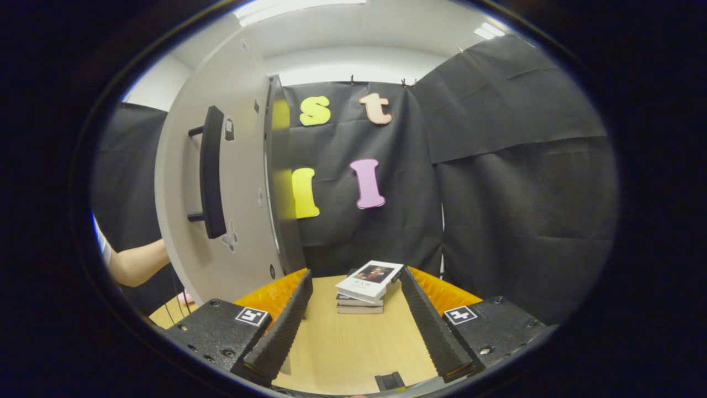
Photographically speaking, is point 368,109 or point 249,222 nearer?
point 249,222

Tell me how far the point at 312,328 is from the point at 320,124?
1147 millimetres

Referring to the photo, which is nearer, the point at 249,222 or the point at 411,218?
the point at 249,222

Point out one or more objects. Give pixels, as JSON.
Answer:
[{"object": "wooden table", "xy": [353, 342]}]

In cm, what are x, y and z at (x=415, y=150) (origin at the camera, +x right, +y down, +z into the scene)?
(34.2, -34.3, 92.4)

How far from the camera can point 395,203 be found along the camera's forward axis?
96.2cm

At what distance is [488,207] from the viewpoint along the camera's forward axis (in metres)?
0.63

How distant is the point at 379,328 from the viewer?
1.599 feet

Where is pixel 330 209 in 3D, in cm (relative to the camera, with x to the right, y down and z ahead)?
(-13.0, 3.9, 93.3)

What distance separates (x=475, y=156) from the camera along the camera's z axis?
63.5 centimetres

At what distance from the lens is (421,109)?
0.88m

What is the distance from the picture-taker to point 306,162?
3.031 ft

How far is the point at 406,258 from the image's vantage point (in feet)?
3.23

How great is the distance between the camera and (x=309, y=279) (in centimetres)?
13.9

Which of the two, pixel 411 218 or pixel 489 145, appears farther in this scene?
pixel 411 218

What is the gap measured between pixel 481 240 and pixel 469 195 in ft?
0.84

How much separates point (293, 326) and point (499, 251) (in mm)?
876

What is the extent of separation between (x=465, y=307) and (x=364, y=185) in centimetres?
88.3
